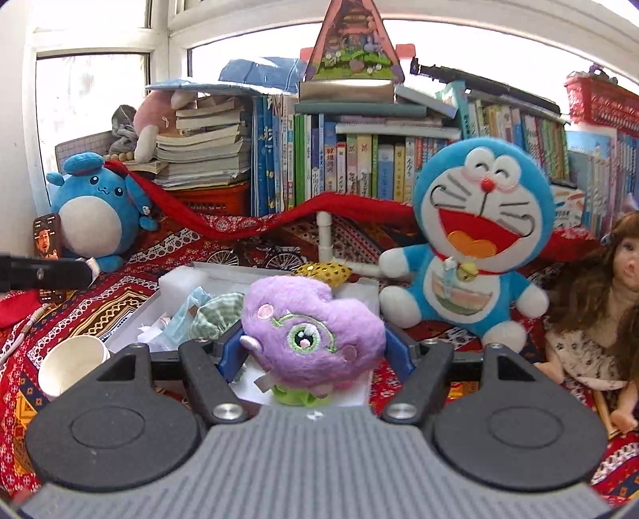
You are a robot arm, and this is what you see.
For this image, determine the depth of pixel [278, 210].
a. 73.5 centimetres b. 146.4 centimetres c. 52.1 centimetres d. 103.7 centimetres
c
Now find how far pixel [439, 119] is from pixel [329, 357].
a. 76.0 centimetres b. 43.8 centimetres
b
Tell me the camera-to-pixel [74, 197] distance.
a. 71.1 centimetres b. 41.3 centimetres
b
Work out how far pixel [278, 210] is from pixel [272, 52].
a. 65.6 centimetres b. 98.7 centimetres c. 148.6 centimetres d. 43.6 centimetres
d
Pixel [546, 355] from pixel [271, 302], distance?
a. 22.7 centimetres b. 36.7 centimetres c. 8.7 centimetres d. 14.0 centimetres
b
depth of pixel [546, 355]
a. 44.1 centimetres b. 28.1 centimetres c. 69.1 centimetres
b
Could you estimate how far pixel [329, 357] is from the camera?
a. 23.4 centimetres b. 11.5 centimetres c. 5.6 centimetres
b
